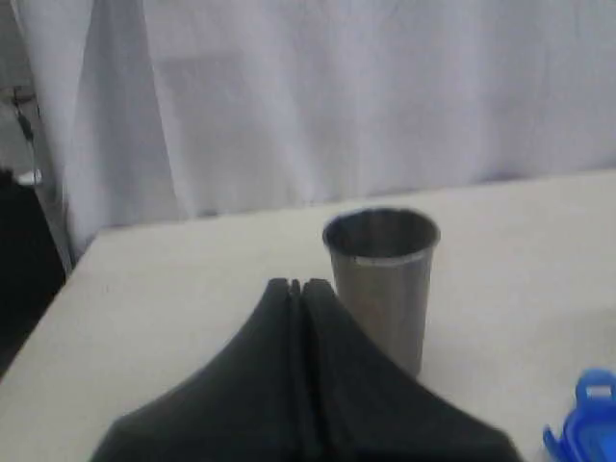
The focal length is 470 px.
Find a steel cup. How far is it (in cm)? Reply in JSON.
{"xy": [385, 274], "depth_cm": 33.5}
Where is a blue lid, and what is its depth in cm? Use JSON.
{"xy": [584, 424], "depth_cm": 32.7}
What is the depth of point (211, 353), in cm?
44.0
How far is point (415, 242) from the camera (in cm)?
38.6
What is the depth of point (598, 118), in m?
0.711
